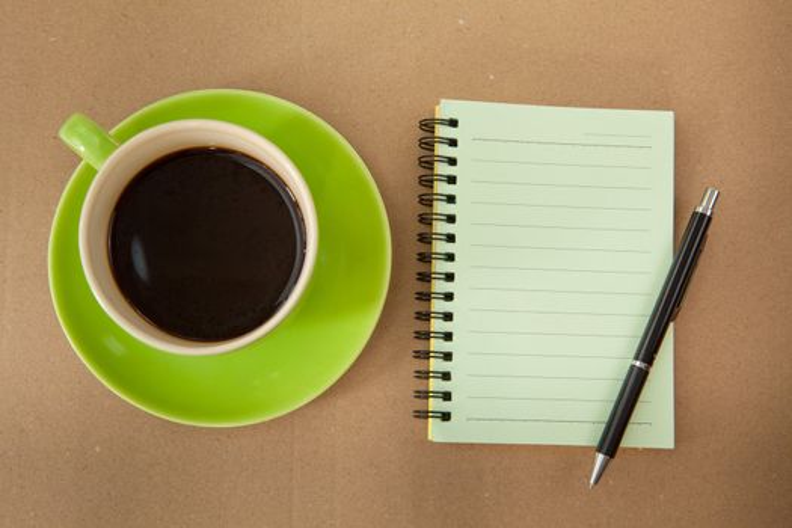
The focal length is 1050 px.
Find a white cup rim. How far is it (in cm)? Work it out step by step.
Location: (124, 177)
Edges: (103, 306), (266, 141)
Size in the image = √((266 − 103)² + (306 − 141)²) = 232 px
Physical size ≈ 8.9 cm
Depth = focal length × physical size / size in the image = 1050 × 8.9 / 232 = 40.3 cm
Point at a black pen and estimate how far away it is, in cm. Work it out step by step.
Location: (655, 332)
Edges: (592, 486), (712, 187)
Size in the image = √((712 − 592)² + (486 − 187)²) = 322 px
Physical size ≈ 14.0 cm
Depth = focal length × physical size / size in the image = 1050 × 14.0 / 322 = 45.7 cm
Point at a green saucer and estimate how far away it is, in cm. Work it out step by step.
Location: (297, 335)
Edges: (119, 396), (367, 169)
Size in the image = √((367 − 119)² + (396 − 169)²) = 336 px
Physical size ≈ 14.2 cm
Depth = focal length × physical size / size in the image = 1050 × 14.2 / 336 = 44.4 cm
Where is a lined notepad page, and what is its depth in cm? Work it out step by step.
Location: (554, 270)
Edges: (542, 442), (563, 107)
Size in the image = √((563 − 542)² + (442 − 107)²) = 336 px
Physical size ≈ 14.9 cm
Depth = focal length × physical size / size in the image = 1050 × 14.9 / 336 = 46.6 cm
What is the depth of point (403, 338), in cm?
46.7
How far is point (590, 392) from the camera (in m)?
0.465
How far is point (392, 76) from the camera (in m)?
0.478
